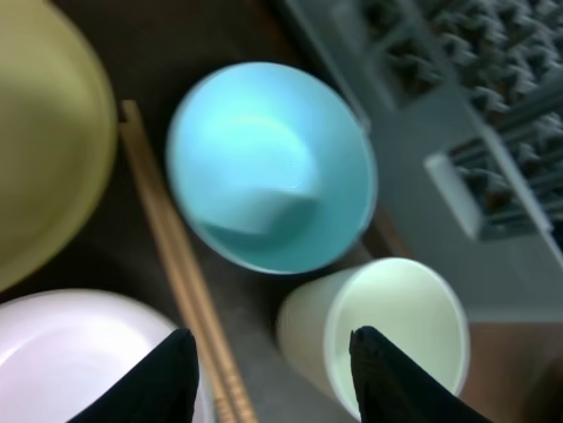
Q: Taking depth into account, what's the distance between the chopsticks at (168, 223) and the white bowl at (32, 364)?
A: Estimated: 9.6 cm.
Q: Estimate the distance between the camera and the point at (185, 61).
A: Close to 24.8 cm.
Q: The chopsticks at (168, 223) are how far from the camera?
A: It's roughly 22.3 cm from the lens.
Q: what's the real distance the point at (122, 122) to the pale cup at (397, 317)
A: approx 19.1 cm
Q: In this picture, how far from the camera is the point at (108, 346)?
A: Around 19.3 cm.
